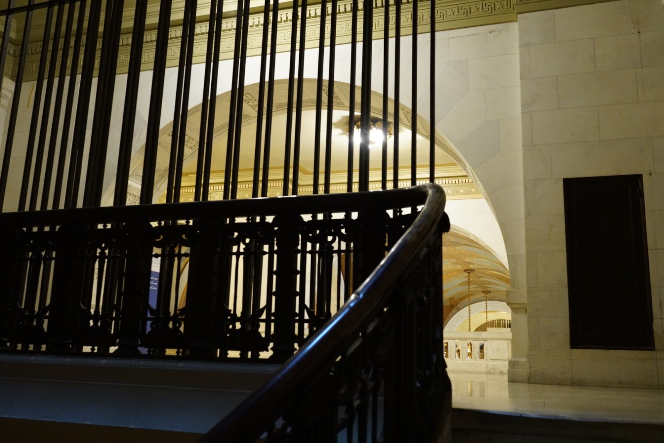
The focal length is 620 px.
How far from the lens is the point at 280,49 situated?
8312mm

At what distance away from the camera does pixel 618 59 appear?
6.68 m

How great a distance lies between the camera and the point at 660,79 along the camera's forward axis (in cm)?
646

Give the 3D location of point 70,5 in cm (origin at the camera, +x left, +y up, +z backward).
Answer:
(209, 174, -497)

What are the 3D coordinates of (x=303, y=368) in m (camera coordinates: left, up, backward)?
(0.07, -0.36, -1.53)

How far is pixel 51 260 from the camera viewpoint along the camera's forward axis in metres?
3.81

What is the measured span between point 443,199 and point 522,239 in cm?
443

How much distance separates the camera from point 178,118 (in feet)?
14.3

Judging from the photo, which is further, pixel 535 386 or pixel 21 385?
pixel 535 386

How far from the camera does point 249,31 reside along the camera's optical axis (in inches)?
332

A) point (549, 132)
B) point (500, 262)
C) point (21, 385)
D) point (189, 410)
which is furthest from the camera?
point (500, 262)

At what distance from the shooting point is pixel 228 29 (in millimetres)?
8508

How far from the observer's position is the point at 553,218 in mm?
6512

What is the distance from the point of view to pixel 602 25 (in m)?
6.83

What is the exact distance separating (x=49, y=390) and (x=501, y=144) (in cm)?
560

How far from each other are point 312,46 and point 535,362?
4.85 m

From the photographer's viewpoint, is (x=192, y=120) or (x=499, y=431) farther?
(x=192, y=120)

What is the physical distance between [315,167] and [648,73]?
14.9 feet

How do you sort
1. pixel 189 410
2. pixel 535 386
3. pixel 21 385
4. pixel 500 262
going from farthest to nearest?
1. pixel 500 262
2. pixel 535 386
3. pixel 21 385
4. pixel 189 410

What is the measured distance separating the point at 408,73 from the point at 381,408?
5873mm

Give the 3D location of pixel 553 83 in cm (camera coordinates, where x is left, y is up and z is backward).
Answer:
(-245, 153, -686)

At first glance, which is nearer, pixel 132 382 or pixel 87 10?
pixel 132 382

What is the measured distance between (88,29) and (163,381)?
3006 millimetres
